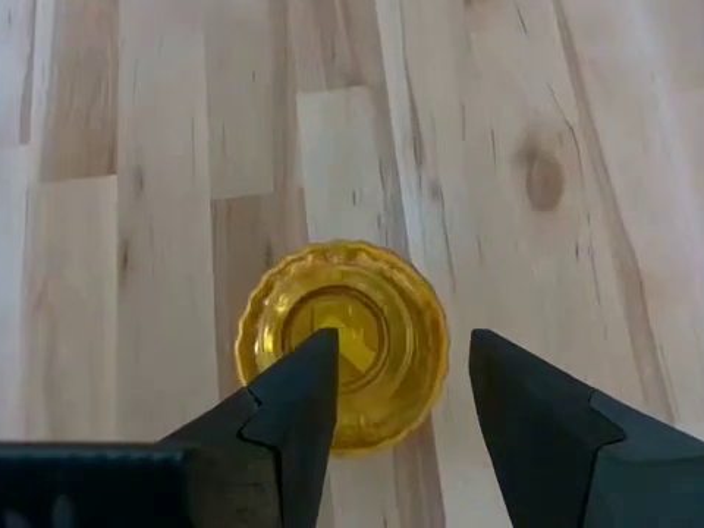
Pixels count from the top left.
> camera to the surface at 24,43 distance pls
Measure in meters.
0.247 m
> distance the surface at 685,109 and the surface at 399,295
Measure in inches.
7.8 in
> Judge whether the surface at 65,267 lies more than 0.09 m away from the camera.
yes
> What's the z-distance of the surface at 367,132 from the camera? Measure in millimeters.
226 mm
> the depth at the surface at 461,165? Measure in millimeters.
219 mm
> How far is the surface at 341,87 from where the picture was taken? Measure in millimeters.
232 mm
